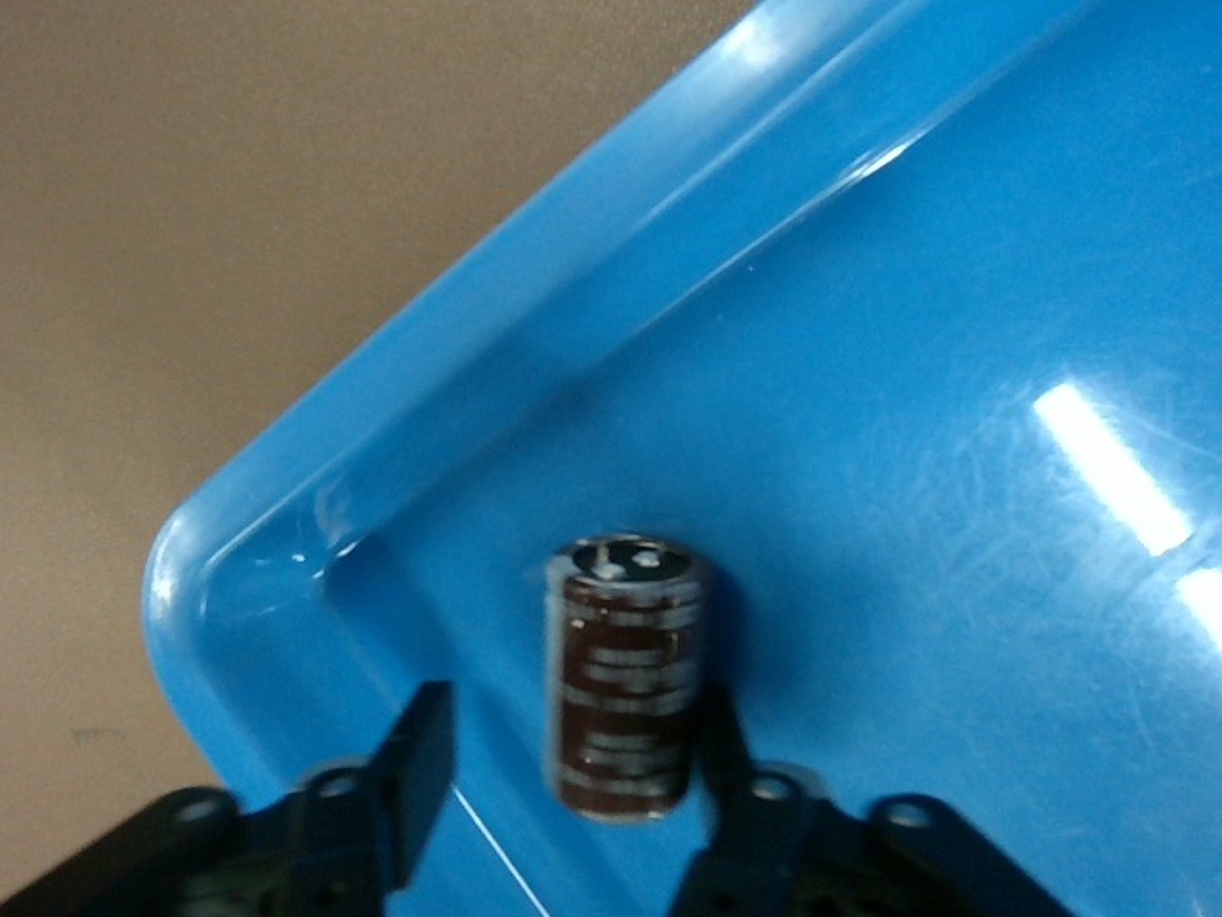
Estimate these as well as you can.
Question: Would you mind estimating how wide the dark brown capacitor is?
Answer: Approx. 2.8 cm.

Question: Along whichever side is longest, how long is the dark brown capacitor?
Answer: Approx. 5.1 cm.

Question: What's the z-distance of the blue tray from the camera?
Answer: Approx. 11.7 cm.

